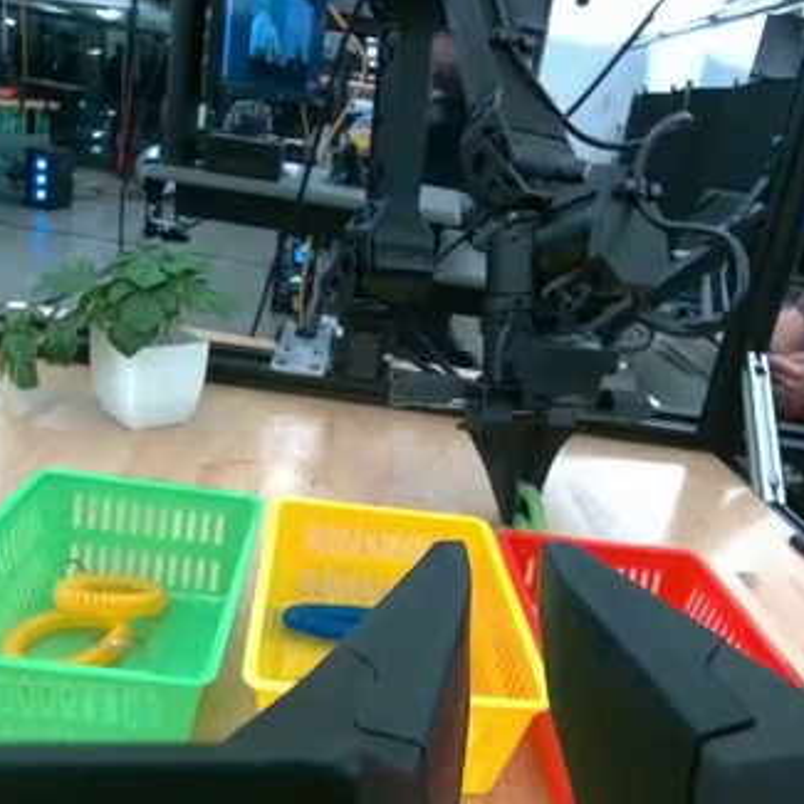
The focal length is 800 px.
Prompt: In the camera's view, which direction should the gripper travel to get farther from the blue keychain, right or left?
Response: Right

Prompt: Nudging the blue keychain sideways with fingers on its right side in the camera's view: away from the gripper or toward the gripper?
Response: Away from the gripper

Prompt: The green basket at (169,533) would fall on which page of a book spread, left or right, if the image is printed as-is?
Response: Left

